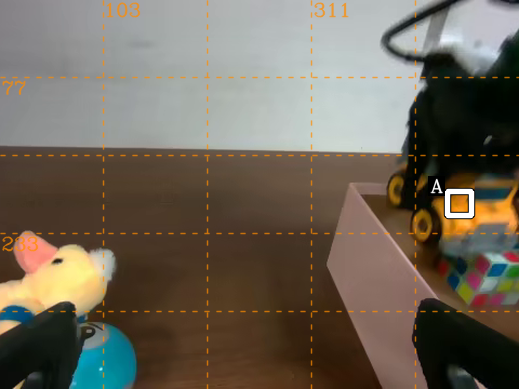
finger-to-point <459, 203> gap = 250 millimeters.
